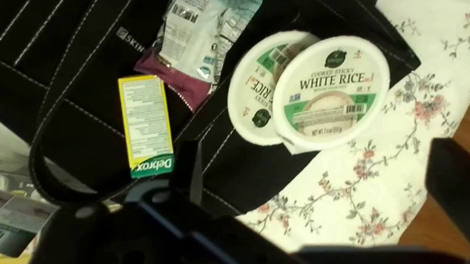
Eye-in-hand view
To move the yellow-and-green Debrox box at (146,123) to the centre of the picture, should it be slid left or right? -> Right
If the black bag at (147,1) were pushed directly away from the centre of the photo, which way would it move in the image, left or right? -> Left
